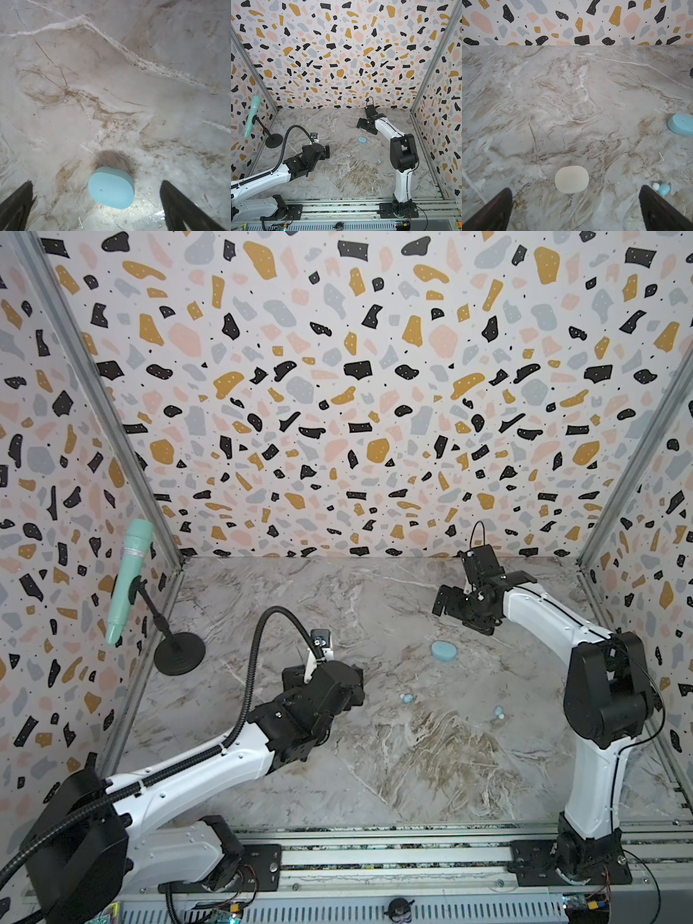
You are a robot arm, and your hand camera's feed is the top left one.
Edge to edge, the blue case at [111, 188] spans 0.06 meters.
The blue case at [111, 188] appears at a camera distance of 0.16 meters.
